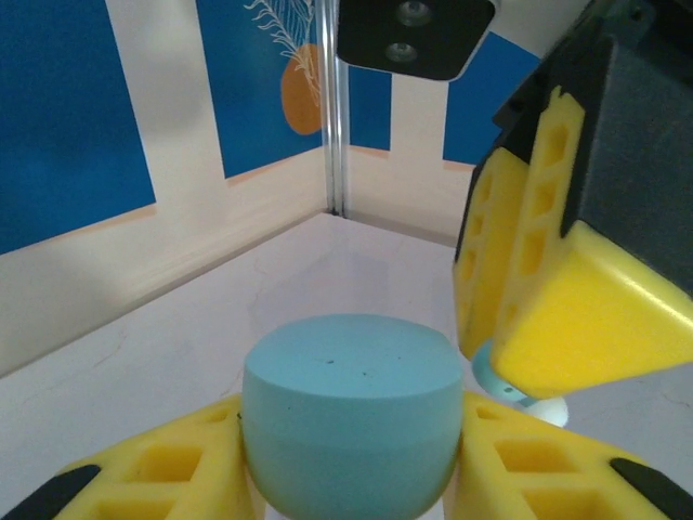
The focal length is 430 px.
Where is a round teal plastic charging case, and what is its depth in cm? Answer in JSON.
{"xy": [352, 395], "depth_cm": 5.9}
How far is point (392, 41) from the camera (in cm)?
12.6
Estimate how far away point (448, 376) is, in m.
0.07
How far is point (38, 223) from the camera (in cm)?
50.2
